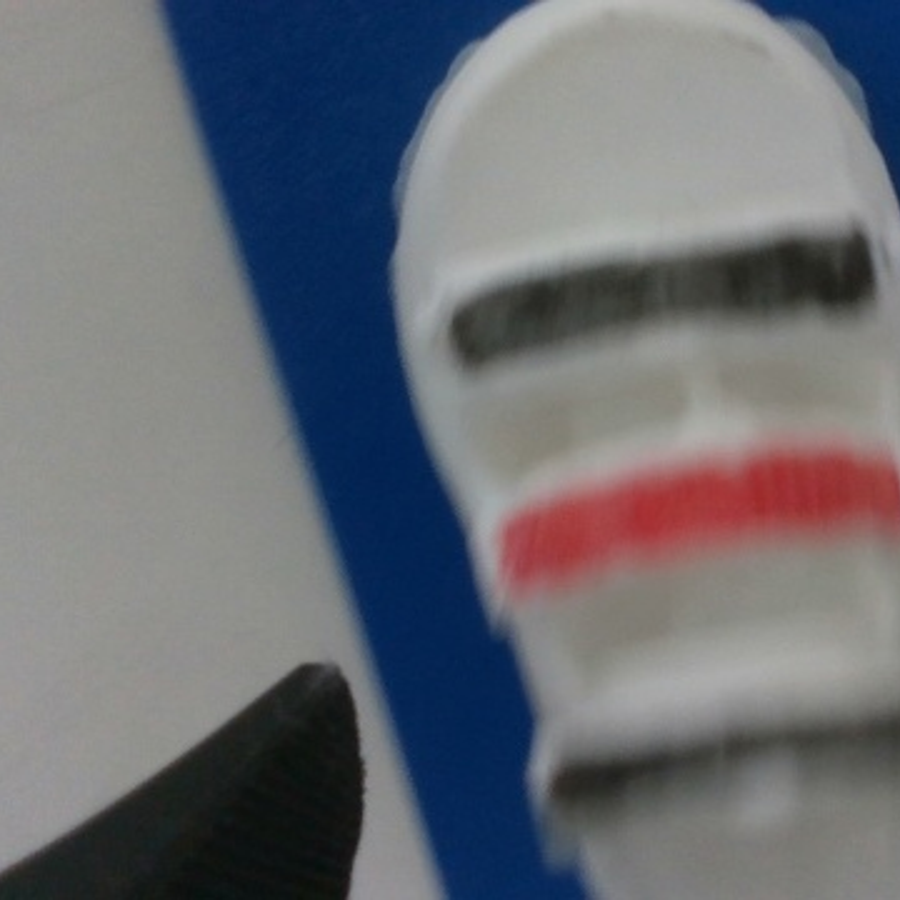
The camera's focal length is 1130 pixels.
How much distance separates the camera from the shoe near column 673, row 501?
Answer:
11.4cm
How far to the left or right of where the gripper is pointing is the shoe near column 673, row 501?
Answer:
left 0.2cm
